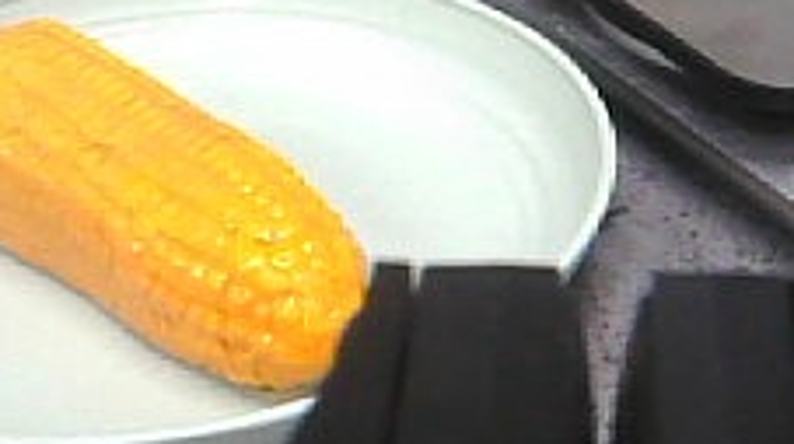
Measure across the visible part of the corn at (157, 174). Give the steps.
True size ≈ 4.5 cm
Opposite edges: (81, 293), (201, 108)
Size in the image = √((201 − 81)² + (293 − 108)²) = 221 px
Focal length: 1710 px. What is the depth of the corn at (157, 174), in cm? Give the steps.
Depth = focal length × true size ÷ size in the image = 1710 × 4.5 ÷ 221 = 34.8 cm
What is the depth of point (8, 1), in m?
0.453
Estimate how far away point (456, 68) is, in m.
0.439
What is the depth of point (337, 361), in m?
0.100
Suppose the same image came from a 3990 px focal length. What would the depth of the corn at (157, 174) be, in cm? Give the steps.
Depth = focal length × true size ÷ size in the image = 3990 × 4.5 ÷ 221 = 81.2 cm
